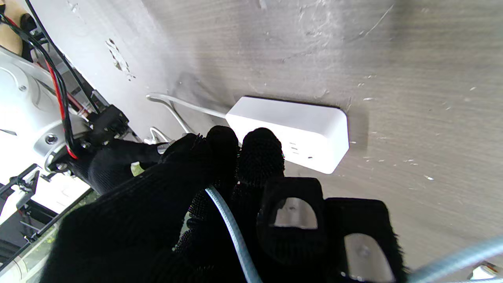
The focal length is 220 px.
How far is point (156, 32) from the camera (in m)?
0.252
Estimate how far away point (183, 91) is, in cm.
32.0
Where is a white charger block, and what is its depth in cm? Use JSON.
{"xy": [308, 126], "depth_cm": 15.8}
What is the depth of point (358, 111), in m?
0.154
